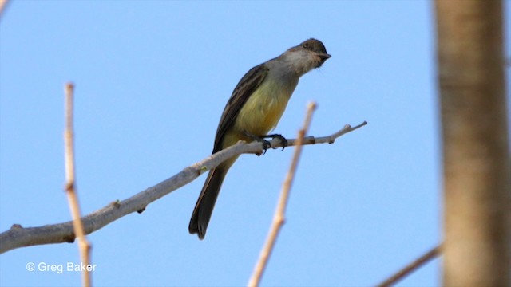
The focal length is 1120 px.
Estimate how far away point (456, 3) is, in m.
0.36
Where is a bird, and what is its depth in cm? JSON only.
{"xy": [255, 115], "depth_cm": 82.8}
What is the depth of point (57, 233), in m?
0.46
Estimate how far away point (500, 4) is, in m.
0.36
